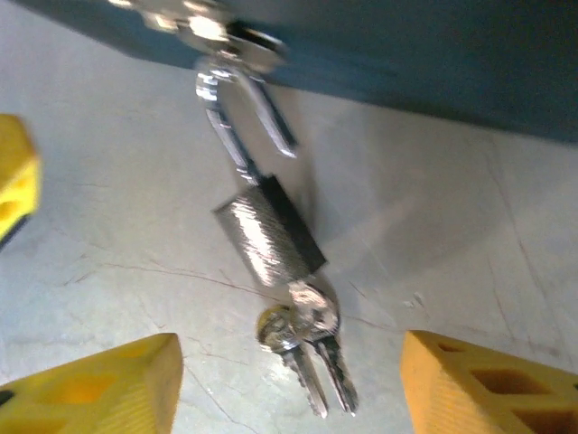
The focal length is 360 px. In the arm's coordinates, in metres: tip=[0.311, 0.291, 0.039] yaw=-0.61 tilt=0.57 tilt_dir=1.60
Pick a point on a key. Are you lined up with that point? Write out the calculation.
Key: at (275, 336)
Spot straight below the gripper: (315, 326)
Offset right in the picture: about -0.015 m
Offset up in the picture: about -0.005 m
Picture right, in the arm's axes = (cos(yaw), sin(yaw)) = (cos(-0.61), sin(-0.61)) = (0.820, -0.573)
Picture up, in the arm's axes = (-sin(yaw), cos(yaw)) = (0.573, 0.820)
Move = offset right * picture right + offset up * picture up = -0.015 * (0.820, -0.573) + (-0.005) * (0.573, 0.820) = (-0.015, 0.004) m
New position = tip + move = (0.311, 0.291) + (-0.015, 0.004) = (0.296, 0.295) m
Distance to move = sqrt((-0.015)^2 + 0.004^2) = 0.016 m
Lined up (within 0.02 m)? 0.016 < 0.02, so yes
